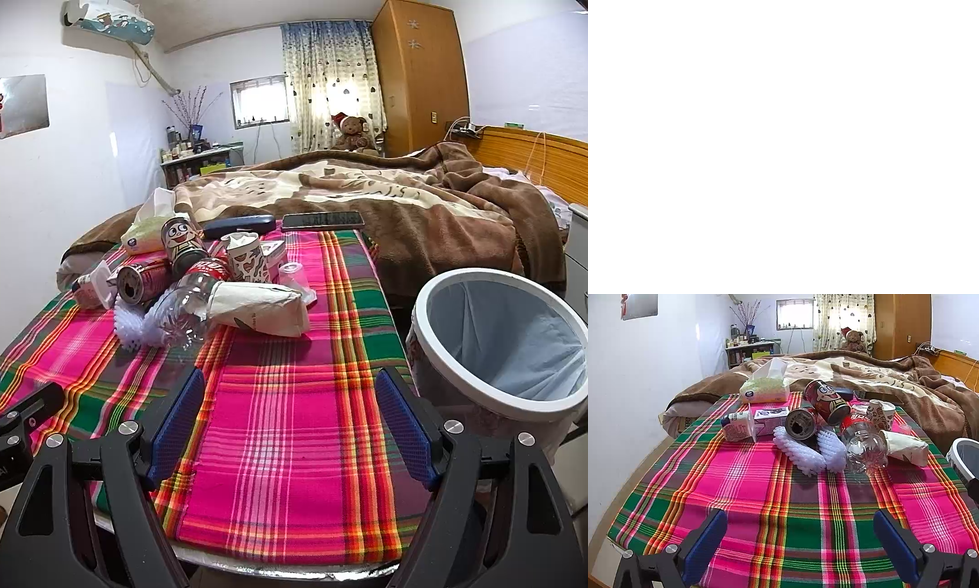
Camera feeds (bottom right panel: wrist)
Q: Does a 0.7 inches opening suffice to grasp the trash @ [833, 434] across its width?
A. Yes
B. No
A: B
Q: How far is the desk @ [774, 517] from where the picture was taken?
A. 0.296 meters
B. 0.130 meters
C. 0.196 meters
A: C
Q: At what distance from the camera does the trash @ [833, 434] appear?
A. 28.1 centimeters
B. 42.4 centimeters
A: A
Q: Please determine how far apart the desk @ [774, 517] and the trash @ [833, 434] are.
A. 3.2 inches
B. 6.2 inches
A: B
